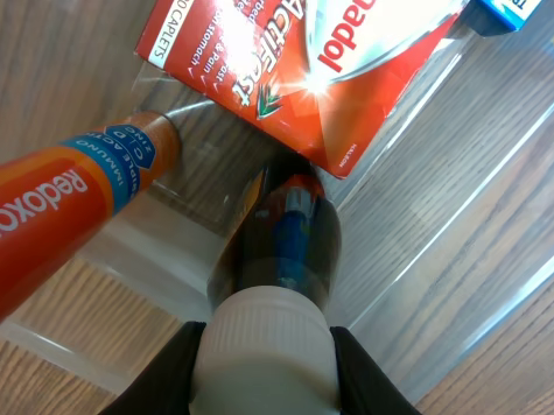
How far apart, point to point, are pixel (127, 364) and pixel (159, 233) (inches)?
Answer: 3.6 in.
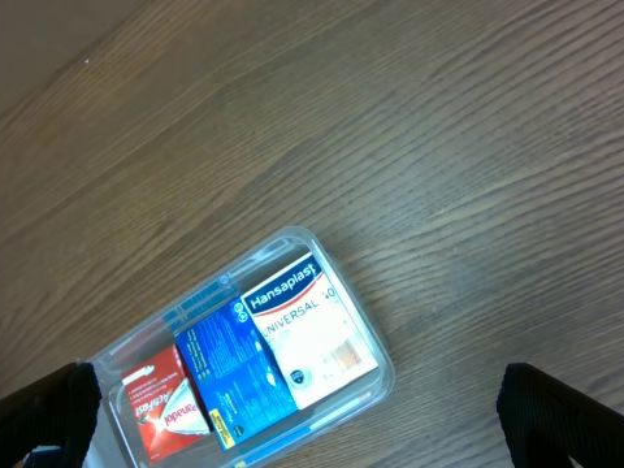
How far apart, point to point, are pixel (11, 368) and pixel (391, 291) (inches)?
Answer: 18.2 in.
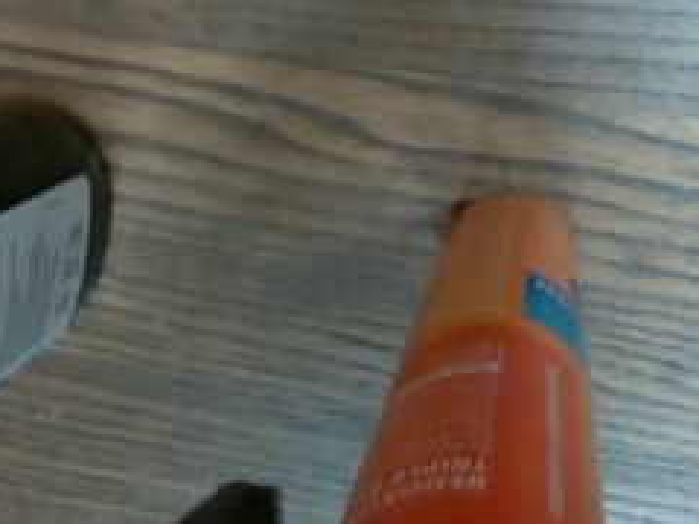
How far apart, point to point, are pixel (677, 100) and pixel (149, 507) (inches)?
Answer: 5.8 in.
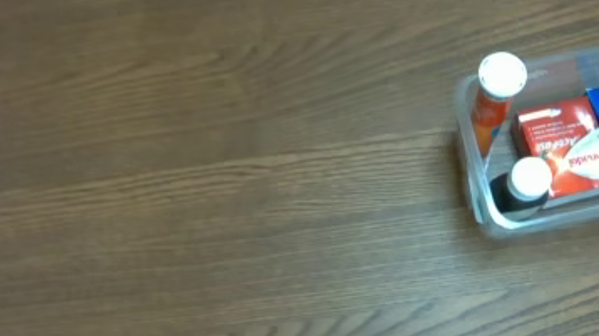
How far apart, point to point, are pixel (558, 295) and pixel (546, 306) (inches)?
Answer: 0.6 in.
